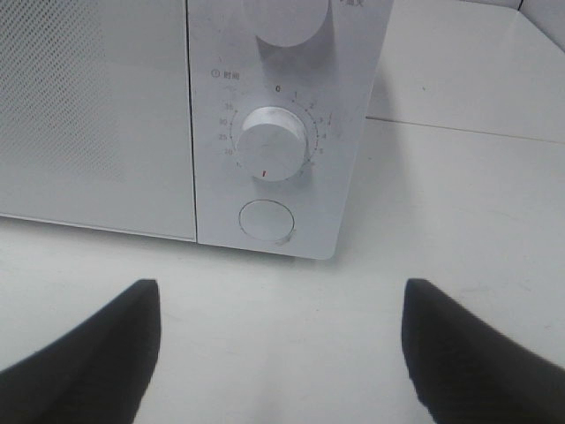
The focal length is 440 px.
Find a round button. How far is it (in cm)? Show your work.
Pixel: (267, 221)
Edge pixels: (239, 220), (293, 220)
Span in the image = 293 - 239 = 54 px
True span ≈ 3.5 cm
Depth = focal length * true span / span in the image = 440 * 3.5 / 54 = 28.5 cm
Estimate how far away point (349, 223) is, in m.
0.356
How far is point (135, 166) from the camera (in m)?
0.268
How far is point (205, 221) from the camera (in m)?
0.287
